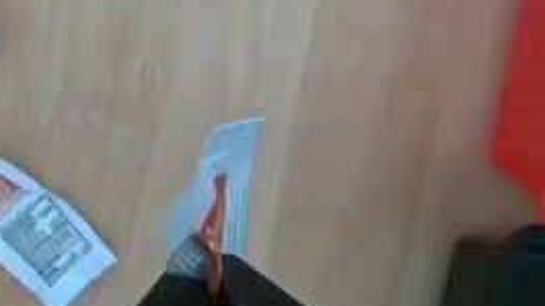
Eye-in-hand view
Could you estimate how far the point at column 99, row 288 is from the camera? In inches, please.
8.6
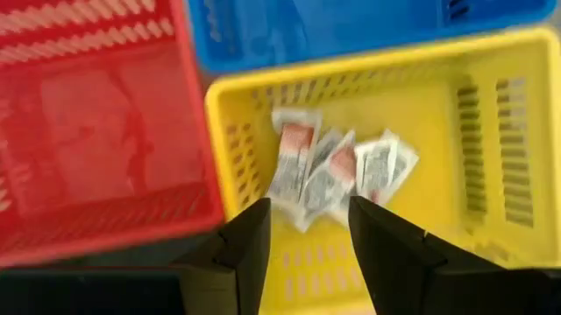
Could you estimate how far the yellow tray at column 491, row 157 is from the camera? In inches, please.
6.1
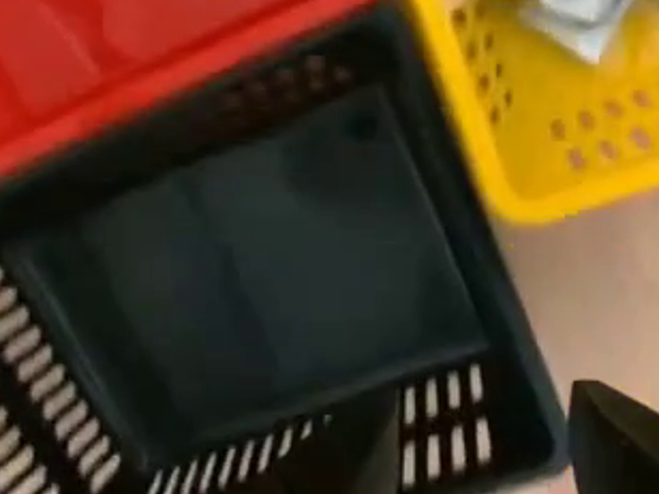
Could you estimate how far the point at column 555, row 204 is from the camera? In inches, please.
5.2
